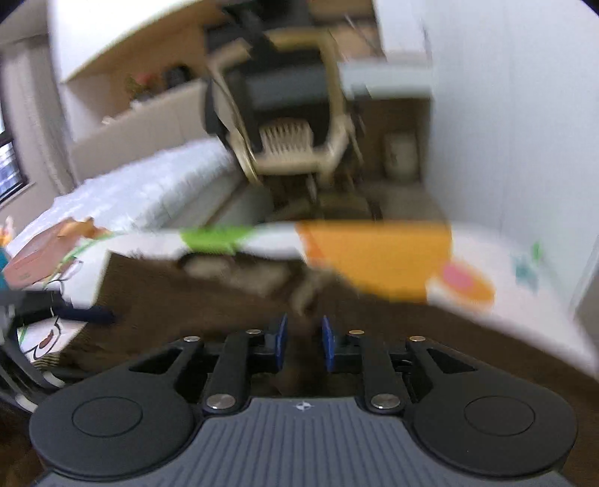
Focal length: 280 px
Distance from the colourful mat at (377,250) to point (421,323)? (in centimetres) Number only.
11.8
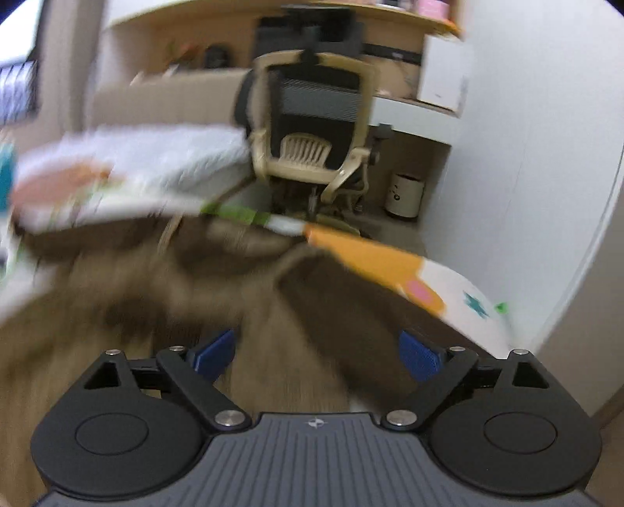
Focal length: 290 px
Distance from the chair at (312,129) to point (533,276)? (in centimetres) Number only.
93.1
